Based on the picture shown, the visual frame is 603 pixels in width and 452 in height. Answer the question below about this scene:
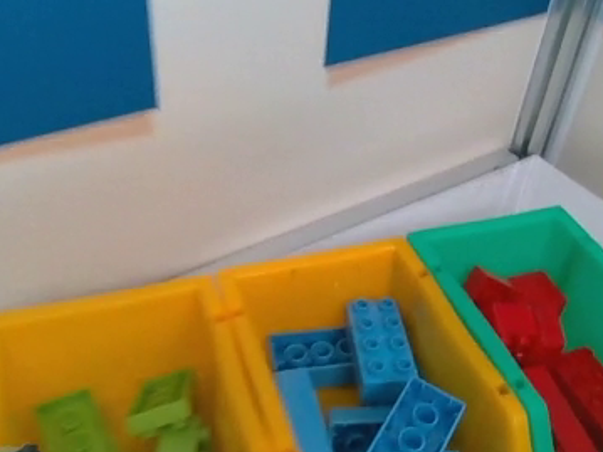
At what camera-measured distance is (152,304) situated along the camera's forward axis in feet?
1.191

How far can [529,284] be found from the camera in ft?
1.455

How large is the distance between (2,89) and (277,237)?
245 mm

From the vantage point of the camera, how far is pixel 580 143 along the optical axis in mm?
641

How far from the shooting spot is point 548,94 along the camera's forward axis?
0.630 m

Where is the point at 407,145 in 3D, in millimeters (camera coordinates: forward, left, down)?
(582, -94, -71)

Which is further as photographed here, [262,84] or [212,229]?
[212,229]

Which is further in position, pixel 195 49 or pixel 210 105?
pixel 210 105

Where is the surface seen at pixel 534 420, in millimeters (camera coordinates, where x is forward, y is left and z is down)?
(310, -113, 95)

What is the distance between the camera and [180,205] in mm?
471

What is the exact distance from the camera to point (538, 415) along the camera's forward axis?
1.021ft

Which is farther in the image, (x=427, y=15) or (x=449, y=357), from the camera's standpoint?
(x=427, y=15)

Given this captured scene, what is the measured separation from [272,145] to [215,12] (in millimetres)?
116

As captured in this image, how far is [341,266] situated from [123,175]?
0.496 feet

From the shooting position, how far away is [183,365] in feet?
1.275

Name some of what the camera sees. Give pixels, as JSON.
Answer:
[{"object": "legos", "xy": [377, 412]}]

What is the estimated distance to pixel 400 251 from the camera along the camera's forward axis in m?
0.401

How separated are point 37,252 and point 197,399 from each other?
14.3 cm
